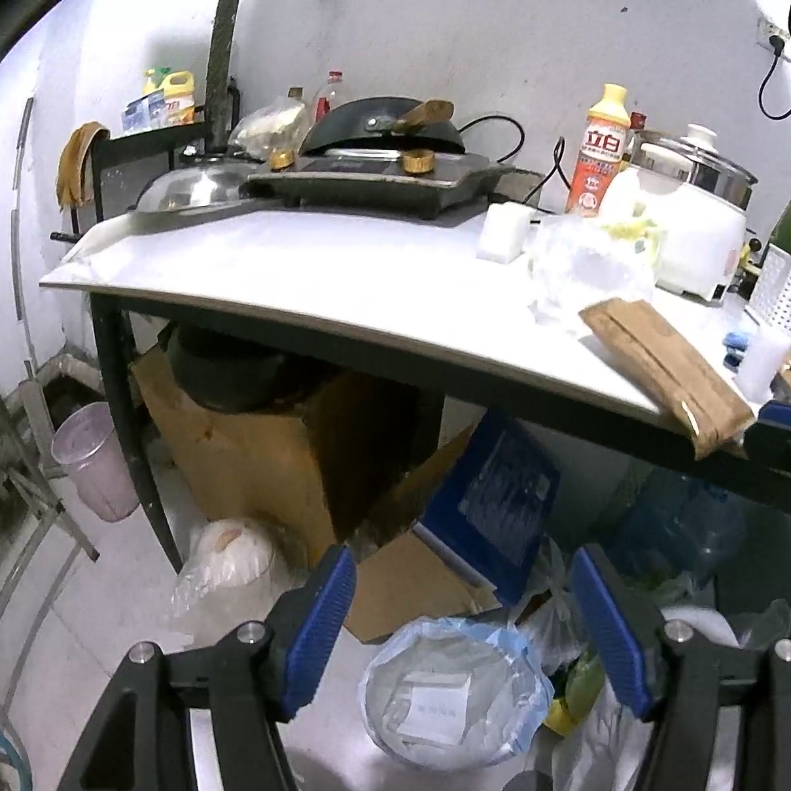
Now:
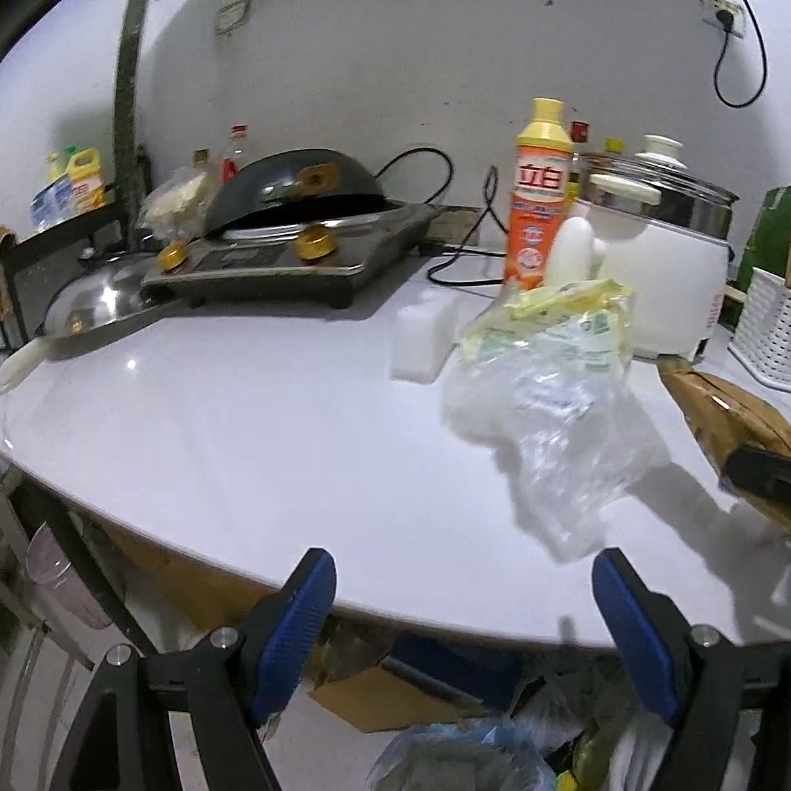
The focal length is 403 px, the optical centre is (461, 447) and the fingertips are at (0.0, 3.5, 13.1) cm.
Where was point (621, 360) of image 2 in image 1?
[653, 276]
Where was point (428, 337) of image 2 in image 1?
[510, 232]
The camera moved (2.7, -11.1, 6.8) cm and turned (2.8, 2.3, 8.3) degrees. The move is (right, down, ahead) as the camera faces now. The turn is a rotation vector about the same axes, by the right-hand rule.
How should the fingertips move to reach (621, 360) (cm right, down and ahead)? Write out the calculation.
Same point in image 1: (653, 276)
Lens distortion: too large to triangulate
Depth by eye ≈ 27.8 cm
Right of the camera ≈ 11.9 cm
Down from the camera ≈ -6.4 cm
From the fingertips = (right, down, depth) - fingertips = (11.9, -6.4, 27.8) - (0.0, 3.5, 13.1) = (11.9, -9.9, 14.7) cm
If I closed now, would that point be between the fingertips? no
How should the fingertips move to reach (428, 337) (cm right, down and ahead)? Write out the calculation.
Same point in image 1: (510, 232)
Lens distortion: too large to triangulate
Depth by eye ≈ 27.0 cm
Right of the camera ≈ -2.3 cm
Down from the camera ≈ -7.6 cm
From the fingertips = (right, down, depth) - fingertips = (-2.3, -7.6, 27.0) - (0.0, 3.5, 13.1) = (-2.3, -11.1, 13.9) cm
If I closed now, would that point be between the fingertips? no
